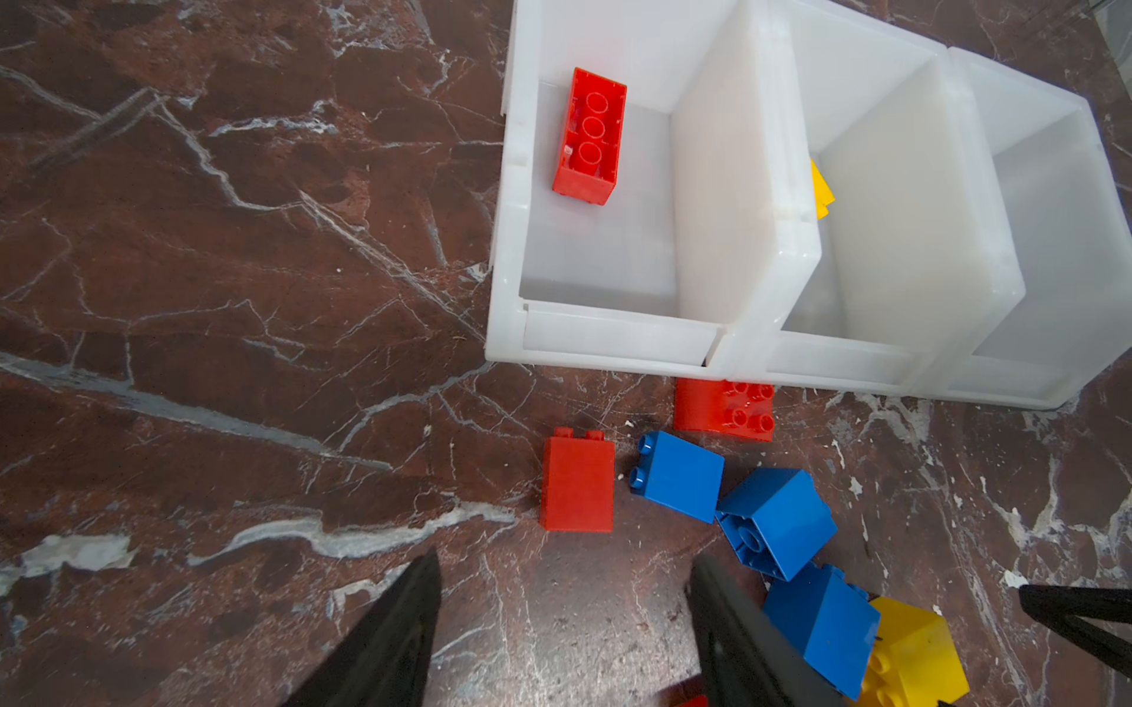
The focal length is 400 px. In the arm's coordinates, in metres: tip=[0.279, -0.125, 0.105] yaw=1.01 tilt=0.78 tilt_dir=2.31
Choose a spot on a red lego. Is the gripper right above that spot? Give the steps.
Red lego: at (576, 484)
Spot straight below the gripper: (506, 527)
Gap right in the picture ≈ 0.030 m
Gap up in the picture ≈ 0.019 m
Picture right, in the arm's axes = (cos(yaw), sin(yaw)) = (cos(1.01), sin(1.01)) = (0.532, 0.847)
Picture up, in the arm's axes = (-sin(yaw), cos(yaw)) = (-0.847, 0.532)
Move = gap right × picture right + gap up × picture up = 0.030 × (0.532, 0.847) + 0.019 × (-0.847, 0.532) = (0.000, 0.036) m
Target = tip + move = (0.279, -0.125) + (0.000, 0.036) = (0.279, -0.089) m
Distance to move = √(0.000² + 0.036²) = 0.036 m
Lined up (within 0.02 m)? 0.036 ≥ 0.02, so no
